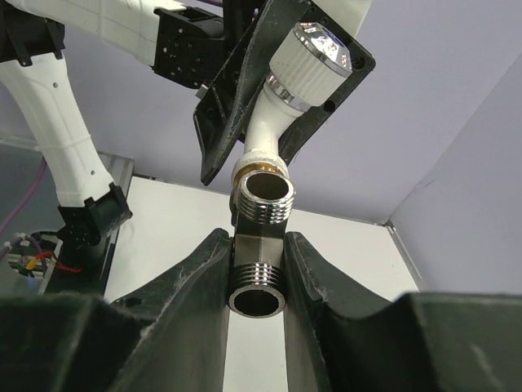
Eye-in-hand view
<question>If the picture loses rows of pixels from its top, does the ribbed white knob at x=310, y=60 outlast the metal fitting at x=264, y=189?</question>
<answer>no</answer>
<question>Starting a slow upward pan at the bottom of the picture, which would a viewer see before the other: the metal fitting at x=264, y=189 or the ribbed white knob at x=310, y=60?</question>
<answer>the metal fitting</answer>
